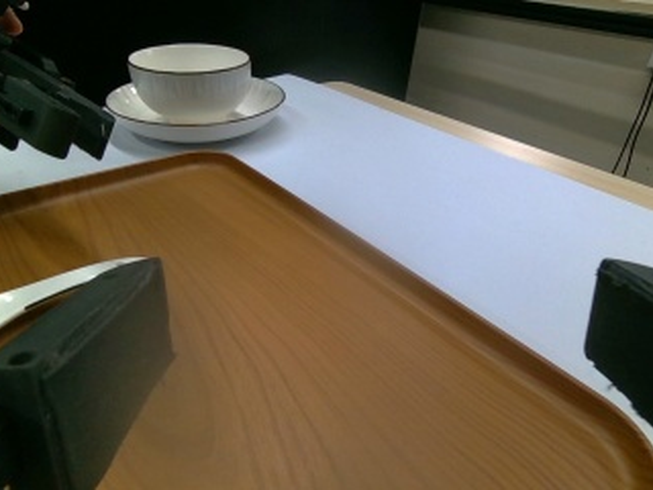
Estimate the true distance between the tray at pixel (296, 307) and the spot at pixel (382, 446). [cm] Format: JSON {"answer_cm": 8.9}
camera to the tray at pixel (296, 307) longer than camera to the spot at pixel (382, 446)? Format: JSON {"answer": true}
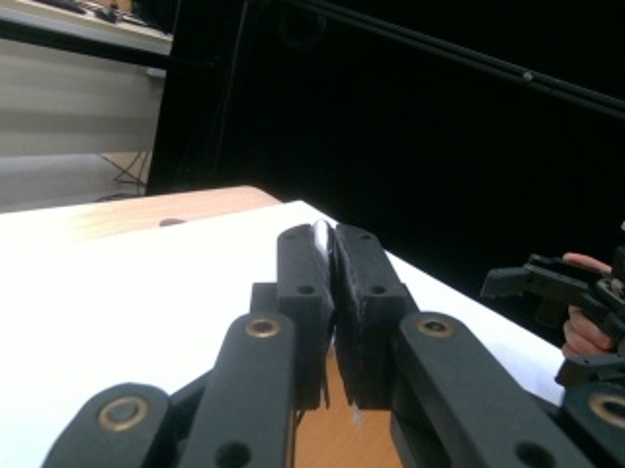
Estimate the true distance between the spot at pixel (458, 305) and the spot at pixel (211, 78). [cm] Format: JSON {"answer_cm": 109.3}
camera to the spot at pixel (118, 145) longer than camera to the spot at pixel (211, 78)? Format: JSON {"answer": true}
